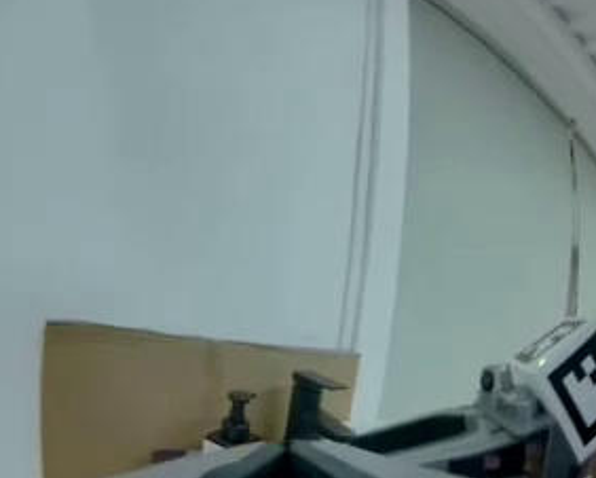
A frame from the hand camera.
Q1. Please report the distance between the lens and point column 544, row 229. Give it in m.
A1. 1.511m

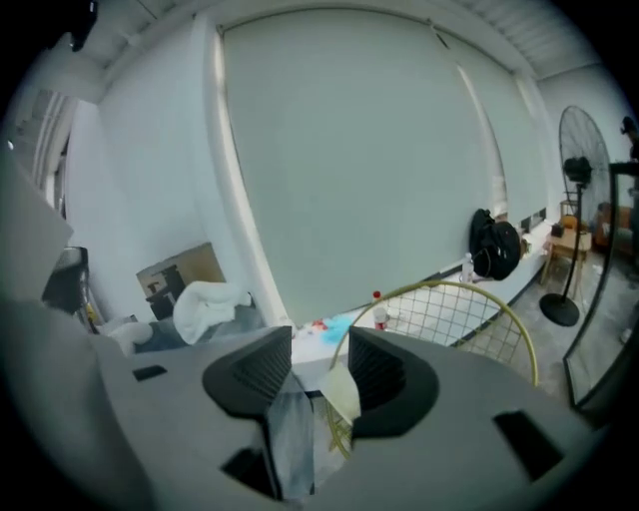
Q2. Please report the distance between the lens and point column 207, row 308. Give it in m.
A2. 0.312m

